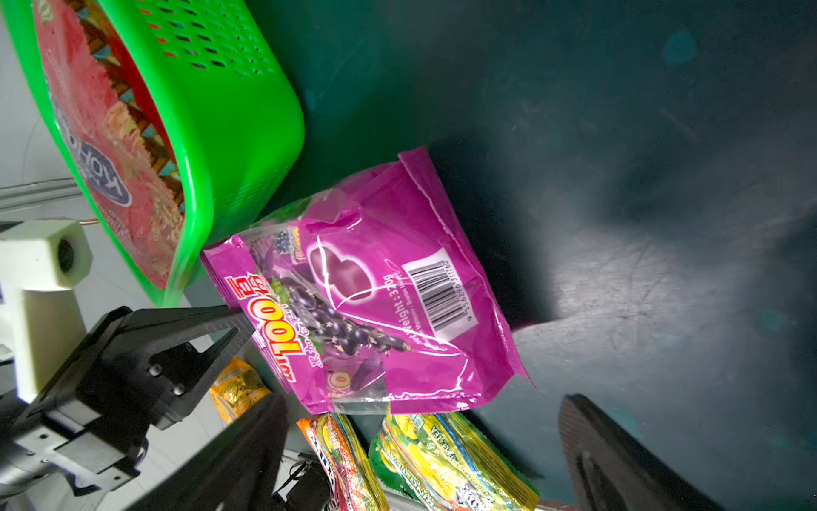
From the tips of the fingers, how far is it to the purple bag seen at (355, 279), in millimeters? 60 mm, roughly.
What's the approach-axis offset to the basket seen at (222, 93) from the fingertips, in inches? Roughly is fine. The basket seen at (222, 93): 5 in.
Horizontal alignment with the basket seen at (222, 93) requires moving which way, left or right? Left, that's it.
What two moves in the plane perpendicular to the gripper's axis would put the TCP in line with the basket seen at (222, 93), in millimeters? Shift 108 mm to the left and 90 mm up.
